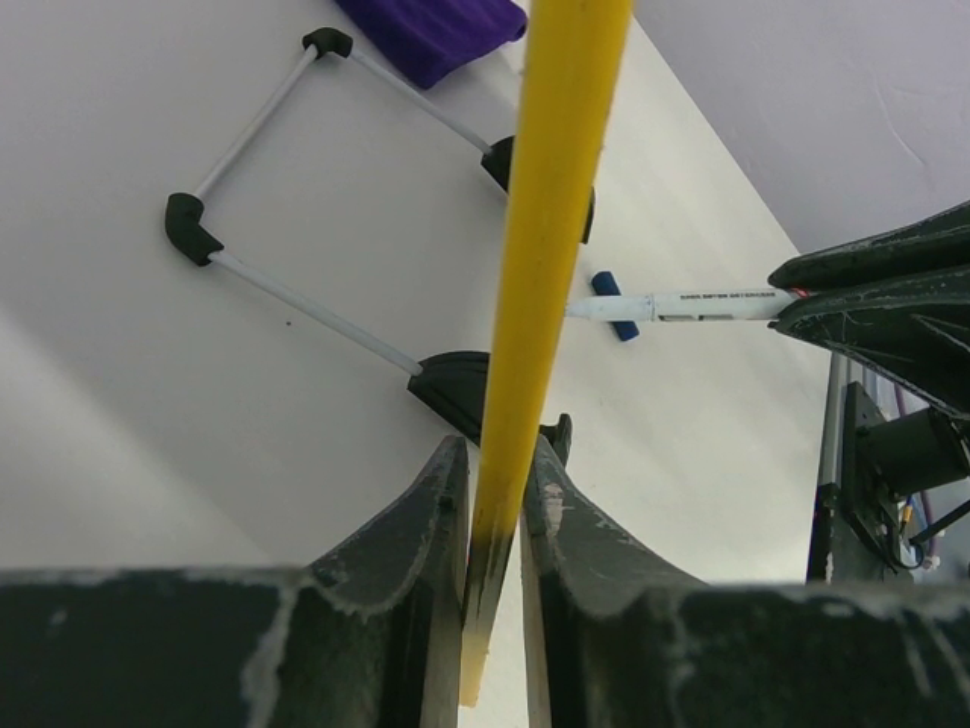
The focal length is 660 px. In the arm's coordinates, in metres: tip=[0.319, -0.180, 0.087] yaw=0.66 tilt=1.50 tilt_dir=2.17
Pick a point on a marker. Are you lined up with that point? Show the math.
Marker: pixel (675, 307)
Going straight down, the gripper lands at: (324, 546)
Gap right in the picture ≈ 0.070 m
Gap up in the picture ≈ 0.069 m
Picture right, in the arm's axes = (cos(yaw), sin(yaw)) = (cos(0.66), sin(0.66)) = (0.790, 0.613)
Picture up, in the arm's axes = (-sin(yaw), cos(yaw)) = (-0.613, 0.790)
Move = gap right × picture right + gap up × picture up = 0.070 × (0.790, 0.613) + 0.069 × (-0.613, 0.790) = (0.013, 0.097) m
New position = tip + move = (0.319, -0.180) + (0.013, 0.097) = (0.332, -0.083) m
Length of the move = √(0.013² + 0.097²) = 0.098 m
Lined up (within 0.02 m)? 0.098 ≥ 0.02, so no
